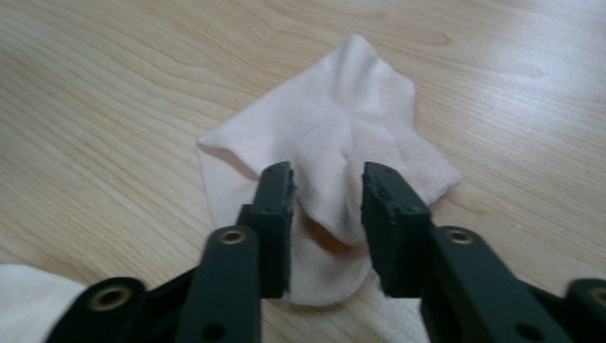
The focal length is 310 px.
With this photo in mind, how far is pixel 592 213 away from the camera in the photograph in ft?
0.399

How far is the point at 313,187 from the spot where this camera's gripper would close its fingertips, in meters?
0.018

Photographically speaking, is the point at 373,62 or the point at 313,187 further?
the point at 373,62

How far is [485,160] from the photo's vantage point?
135 millimetres

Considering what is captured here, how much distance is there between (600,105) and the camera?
14.9 centimetres

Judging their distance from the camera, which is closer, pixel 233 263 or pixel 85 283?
pixel 233 263

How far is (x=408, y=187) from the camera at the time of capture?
79 mm

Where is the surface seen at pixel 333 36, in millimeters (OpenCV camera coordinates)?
(18, -78, 178)

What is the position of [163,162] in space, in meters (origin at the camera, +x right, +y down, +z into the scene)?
(-0.062, -0.004, 0.138)

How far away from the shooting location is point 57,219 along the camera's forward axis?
0.413ft

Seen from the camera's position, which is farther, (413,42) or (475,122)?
(413,42)

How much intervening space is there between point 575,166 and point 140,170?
18.8cm

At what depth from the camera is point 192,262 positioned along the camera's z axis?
116 millimetres

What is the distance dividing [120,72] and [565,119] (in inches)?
8.88

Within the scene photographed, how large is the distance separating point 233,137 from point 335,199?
0.163 feet

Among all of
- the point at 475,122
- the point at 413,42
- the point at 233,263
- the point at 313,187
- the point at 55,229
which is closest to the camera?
the point at 233,263

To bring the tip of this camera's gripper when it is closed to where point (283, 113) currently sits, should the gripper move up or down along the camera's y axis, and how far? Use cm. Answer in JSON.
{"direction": "up", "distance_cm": 2.9}

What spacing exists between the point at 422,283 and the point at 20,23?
263mm

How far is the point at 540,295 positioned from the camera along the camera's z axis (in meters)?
0.060

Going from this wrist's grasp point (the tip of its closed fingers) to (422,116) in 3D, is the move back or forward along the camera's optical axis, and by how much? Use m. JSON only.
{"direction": "forward", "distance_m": 0.035}

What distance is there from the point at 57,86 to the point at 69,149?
0.150ft

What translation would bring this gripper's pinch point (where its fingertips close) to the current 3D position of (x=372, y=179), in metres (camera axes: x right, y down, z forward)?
(0.010, -0.004, -0.028)

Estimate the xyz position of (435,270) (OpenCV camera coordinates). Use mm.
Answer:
(28, 21, 65)

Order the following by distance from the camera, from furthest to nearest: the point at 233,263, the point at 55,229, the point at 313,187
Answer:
the point at 55,229, the point at 313,187, the point at 233,263

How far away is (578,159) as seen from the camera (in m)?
0.134

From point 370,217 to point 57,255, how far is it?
120 mm

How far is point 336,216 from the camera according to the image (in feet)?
0.306
